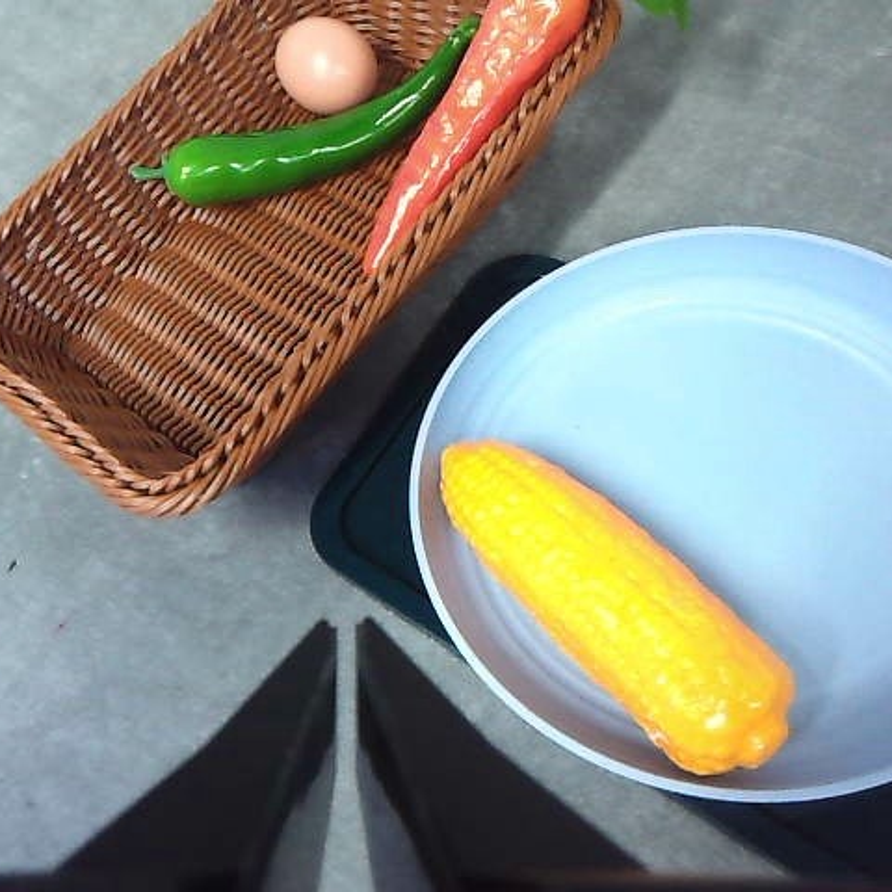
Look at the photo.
Prompt: Need the closer of the tan egg at (327, 60) and the flat black tray at (365, 511) to the camera.
Response: the flat black tray

Prompt: How broad is the corn at (616, 601) (inches)?
Response: 1.8 in

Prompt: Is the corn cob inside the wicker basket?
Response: No, it is not.

Prompt: In this picture, how far from the camera is the green pepper at (292, 153) (inches)?
Response: 15.4 in

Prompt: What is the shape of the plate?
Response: The plate is round.

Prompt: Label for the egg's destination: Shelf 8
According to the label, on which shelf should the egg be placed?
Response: Shelf 8

Prompt: Distance from the flat black tray at (365, 511) to the green pepper at (292, 153) (inches)?
Response: 7.0 in

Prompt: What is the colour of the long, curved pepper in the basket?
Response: The pepper is green.

